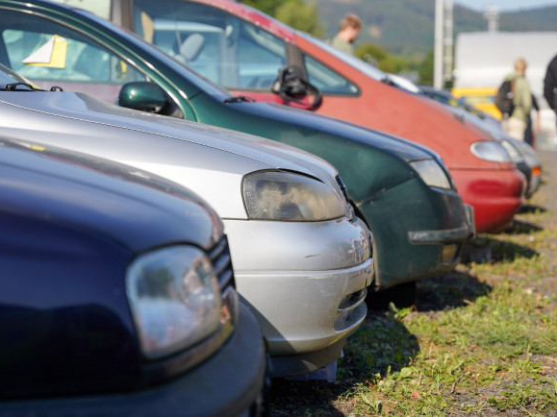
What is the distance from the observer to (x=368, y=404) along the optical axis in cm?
326

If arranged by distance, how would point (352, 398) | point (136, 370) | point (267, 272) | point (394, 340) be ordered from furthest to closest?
point (394, 340) → point (352, 398) → point (267, 272) → point (136, 370)

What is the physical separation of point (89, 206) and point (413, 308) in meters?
3.53

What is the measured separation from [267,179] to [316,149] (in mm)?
1341

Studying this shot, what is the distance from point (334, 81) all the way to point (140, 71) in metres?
2.25

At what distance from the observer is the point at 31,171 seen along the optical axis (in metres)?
1.74

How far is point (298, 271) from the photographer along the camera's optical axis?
9.06 ft

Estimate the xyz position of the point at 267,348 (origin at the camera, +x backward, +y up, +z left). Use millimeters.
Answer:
(-2037, -341, 26)

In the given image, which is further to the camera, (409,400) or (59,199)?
(409,400)

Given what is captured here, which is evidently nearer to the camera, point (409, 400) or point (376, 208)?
point (409, 400)

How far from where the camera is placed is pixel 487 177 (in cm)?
601

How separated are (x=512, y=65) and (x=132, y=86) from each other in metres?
31.8

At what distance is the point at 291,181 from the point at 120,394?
1.64 metres

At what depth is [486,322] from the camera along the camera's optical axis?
4570 millimetres

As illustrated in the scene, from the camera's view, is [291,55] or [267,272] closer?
[267,272]

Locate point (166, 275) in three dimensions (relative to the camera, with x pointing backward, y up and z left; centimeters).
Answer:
(-153, -12, 20)

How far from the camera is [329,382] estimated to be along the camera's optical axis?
138 inches

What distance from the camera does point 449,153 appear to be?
597cm

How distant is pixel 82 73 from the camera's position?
4673 millimetres

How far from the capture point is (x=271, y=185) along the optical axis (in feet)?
9.52

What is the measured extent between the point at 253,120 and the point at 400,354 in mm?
1316

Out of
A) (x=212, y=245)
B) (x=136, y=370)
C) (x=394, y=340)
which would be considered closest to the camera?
(x=136, y=370)

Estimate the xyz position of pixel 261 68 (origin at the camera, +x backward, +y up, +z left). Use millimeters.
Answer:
(-6179, 1033, 128)
